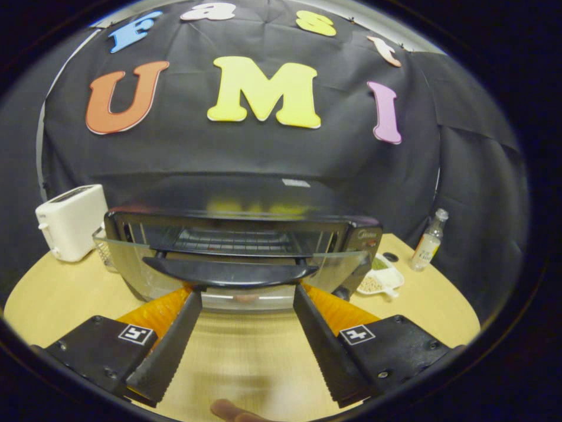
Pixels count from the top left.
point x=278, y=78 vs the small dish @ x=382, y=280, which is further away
point x=278, y=78
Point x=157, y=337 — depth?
2.3 in
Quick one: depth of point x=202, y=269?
4.5 in
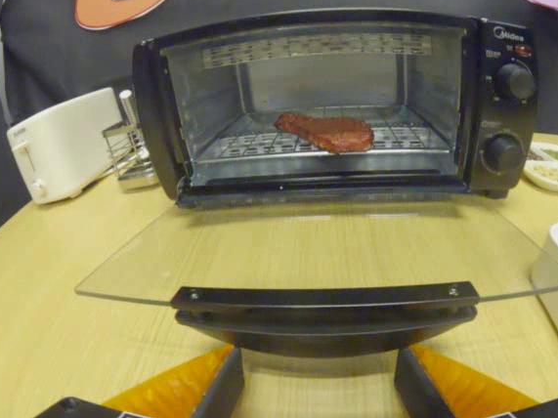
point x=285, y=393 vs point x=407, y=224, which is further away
point x=407, y=224
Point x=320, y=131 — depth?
11.3 in
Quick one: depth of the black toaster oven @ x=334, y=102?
17.5 in
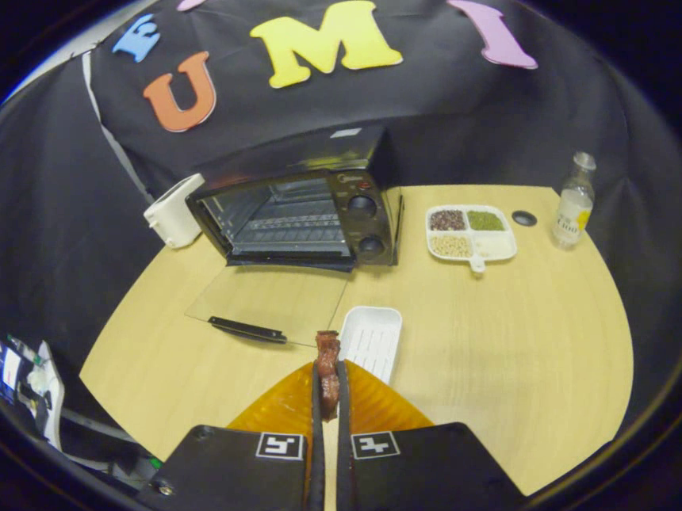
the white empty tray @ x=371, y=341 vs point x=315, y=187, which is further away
point x=315, y=187
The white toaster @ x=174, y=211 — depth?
23.7 in
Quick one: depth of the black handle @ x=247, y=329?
13.4 in
